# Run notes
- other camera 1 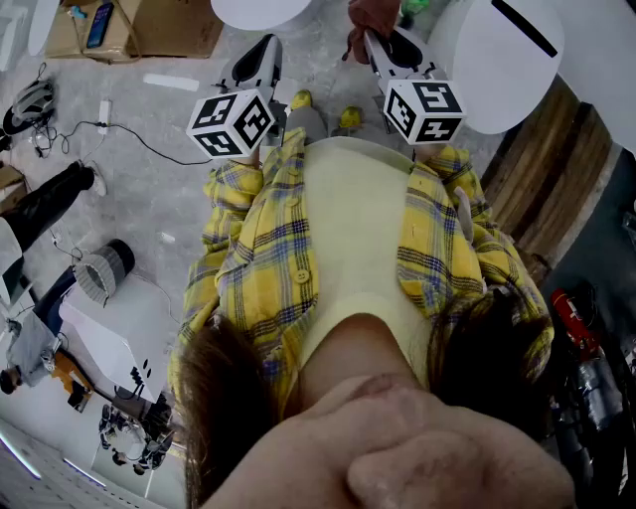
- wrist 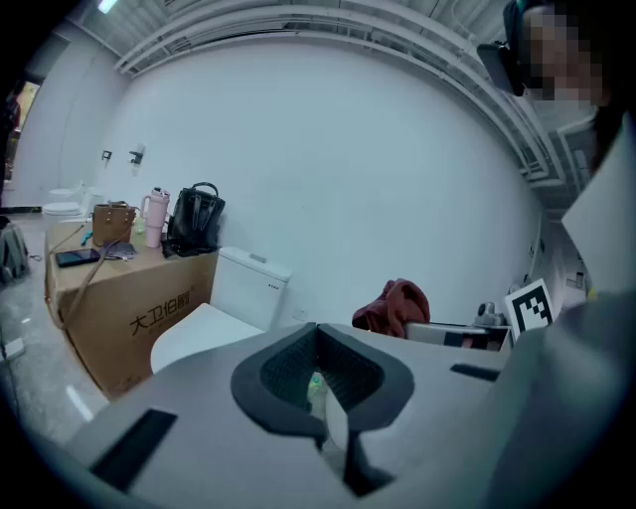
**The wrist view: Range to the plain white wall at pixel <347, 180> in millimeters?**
About 794 mm

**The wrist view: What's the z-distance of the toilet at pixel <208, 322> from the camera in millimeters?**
About 544 mm

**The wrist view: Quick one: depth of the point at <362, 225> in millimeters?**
About 819 mm

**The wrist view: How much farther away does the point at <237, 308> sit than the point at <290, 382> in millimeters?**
About 592 mm

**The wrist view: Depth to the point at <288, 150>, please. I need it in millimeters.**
About 776 mm

